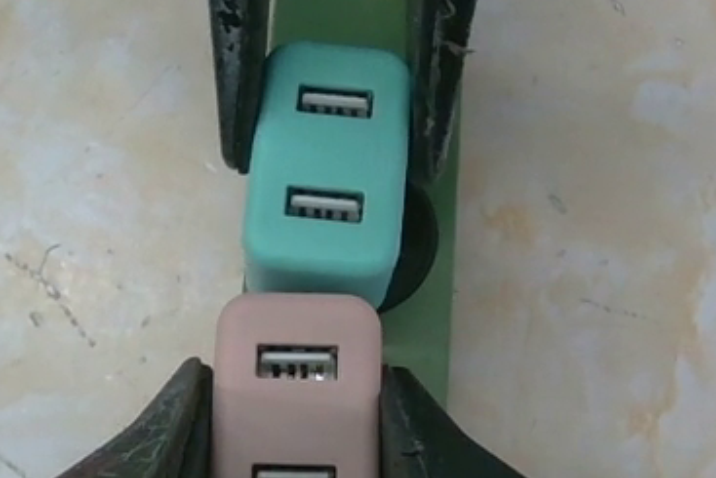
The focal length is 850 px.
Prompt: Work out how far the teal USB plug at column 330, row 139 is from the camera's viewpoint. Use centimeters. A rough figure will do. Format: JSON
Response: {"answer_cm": 14}

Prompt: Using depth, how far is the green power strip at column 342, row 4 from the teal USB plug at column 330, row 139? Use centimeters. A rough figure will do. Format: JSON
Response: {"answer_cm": 7}

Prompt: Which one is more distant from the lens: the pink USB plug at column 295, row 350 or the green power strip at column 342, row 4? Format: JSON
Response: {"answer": "green power strip"}

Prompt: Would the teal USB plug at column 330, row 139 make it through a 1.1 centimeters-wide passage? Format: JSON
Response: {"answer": false}

